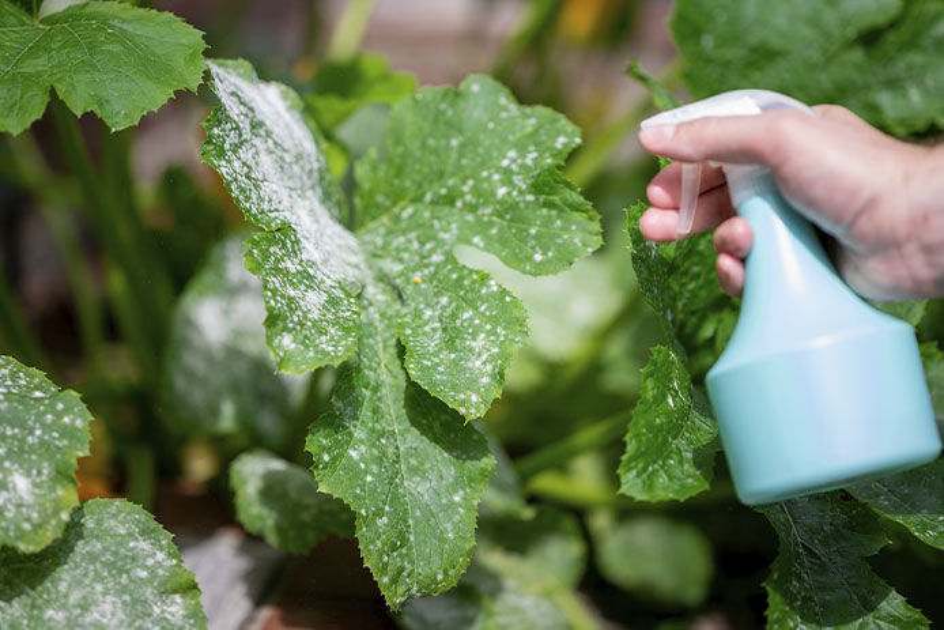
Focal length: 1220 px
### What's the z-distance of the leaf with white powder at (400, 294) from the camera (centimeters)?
Depth: 50.6 cm.

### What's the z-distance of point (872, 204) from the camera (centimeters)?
Depth: 40.7 cm.

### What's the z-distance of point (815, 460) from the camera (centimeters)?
Depth: 39.2 cm.

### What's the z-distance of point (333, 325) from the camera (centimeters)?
Depth: 45.6 cm.

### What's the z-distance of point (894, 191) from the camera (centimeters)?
Depth: 40.5 cm.

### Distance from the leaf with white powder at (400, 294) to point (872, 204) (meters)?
Somewhere around 0.193 m.

